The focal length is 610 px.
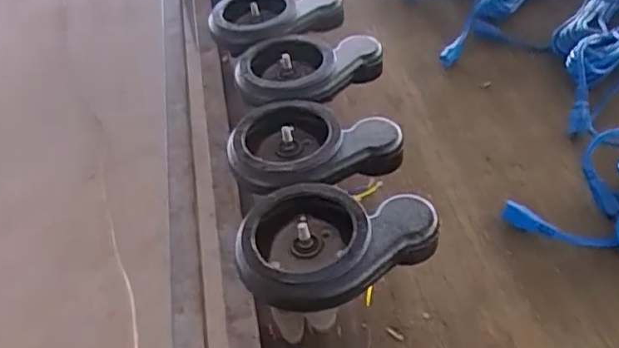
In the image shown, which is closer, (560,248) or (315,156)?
(315,156)

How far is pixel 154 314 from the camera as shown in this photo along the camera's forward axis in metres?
1.79

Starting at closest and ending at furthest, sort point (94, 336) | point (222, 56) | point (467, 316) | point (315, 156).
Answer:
1. point (315, 156)
2. point (467, 316)
3. point (222, 56)
4. point (94, 336)

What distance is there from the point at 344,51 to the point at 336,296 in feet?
1.16

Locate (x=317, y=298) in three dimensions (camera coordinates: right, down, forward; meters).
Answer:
(0.006, 0.099, 0.480)

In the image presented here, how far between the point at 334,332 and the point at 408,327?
7.9 cm

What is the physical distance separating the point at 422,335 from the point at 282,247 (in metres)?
0.20

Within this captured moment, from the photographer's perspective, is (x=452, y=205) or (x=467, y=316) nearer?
(x=467, y=316)

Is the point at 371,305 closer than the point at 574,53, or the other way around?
the point at 371,305

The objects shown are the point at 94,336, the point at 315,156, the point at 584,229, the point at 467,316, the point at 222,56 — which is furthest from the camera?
the point at 94,336

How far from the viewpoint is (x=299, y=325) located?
2.191ft

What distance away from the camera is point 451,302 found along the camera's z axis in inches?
26.17

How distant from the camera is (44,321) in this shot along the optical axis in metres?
1.67

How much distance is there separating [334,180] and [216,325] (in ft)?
3.71

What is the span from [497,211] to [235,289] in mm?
338

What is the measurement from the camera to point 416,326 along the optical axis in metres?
0.65

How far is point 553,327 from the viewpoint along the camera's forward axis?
62.3cm

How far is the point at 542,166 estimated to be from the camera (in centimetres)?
75.2

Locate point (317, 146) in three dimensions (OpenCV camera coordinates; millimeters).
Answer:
(8, -27, 600)

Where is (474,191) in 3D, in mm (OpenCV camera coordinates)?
(221, 24, 811)

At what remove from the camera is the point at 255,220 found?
0.54m

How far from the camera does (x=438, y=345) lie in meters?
0.63
